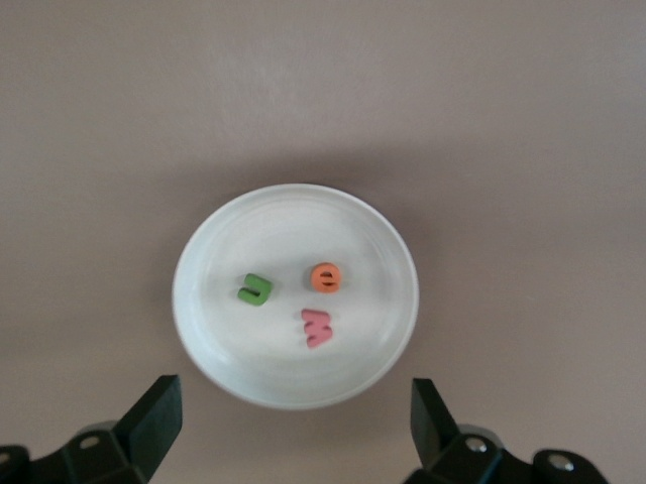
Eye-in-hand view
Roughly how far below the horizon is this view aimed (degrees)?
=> 74 deg
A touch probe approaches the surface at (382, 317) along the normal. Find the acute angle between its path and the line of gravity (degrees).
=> 23 deg
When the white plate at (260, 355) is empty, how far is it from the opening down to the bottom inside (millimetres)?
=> 22 millimeters
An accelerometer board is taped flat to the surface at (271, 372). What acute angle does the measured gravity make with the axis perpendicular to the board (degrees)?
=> 19 deg
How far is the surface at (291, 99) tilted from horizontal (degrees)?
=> 0 deg
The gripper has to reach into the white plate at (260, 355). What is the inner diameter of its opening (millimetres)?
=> 190 millimeters
